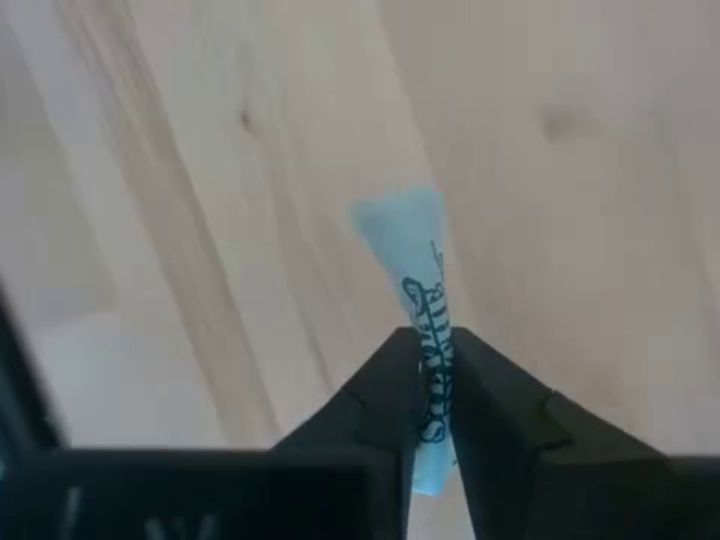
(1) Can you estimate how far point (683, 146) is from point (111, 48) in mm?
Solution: Looks like 225 mm.
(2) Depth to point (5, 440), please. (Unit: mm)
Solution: Maybe 208 mm.
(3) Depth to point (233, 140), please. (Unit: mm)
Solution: It's about 194 mm away.
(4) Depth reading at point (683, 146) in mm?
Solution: Looks like 182 mm.
